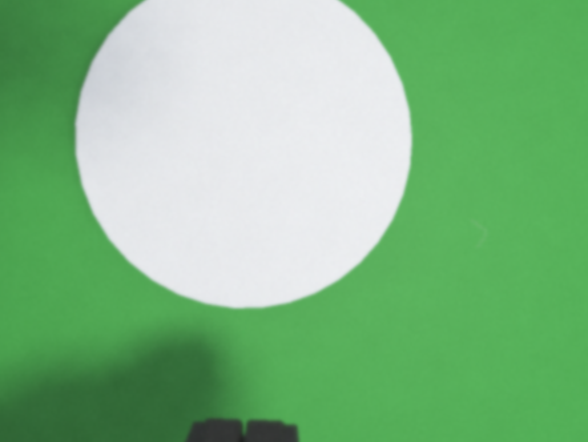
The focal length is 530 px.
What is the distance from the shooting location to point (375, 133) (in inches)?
5.77

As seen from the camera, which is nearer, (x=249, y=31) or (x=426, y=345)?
(x=249, y=31)

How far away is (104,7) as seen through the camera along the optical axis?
0.439ft

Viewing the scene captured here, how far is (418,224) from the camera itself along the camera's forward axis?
0.157 m

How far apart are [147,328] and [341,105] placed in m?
0.081

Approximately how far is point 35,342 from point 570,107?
0.168m

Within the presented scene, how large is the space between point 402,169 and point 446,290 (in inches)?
1.63

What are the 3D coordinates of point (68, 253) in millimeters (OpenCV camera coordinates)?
(-60, 9, 142)

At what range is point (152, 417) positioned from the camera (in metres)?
0.152

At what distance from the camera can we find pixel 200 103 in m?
0.137

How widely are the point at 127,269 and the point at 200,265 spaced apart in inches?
0.79

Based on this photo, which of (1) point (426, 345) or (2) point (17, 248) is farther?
(1) point (426, 345)

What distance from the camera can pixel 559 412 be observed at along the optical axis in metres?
0.176

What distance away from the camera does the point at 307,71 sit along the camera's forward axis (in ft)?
0.462

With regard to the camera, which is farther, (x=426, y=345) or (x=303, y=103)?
(x=426, y=345)

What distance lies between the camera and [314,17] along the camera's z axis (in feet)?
0.456

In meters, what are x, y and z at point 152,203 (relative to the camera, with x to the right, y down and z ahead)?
(-0.037, -0.005, 0.139)

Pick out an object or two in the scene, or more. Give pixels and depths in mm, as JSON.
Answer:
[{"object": "coaster", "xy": [244, 137], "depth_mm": 141}]
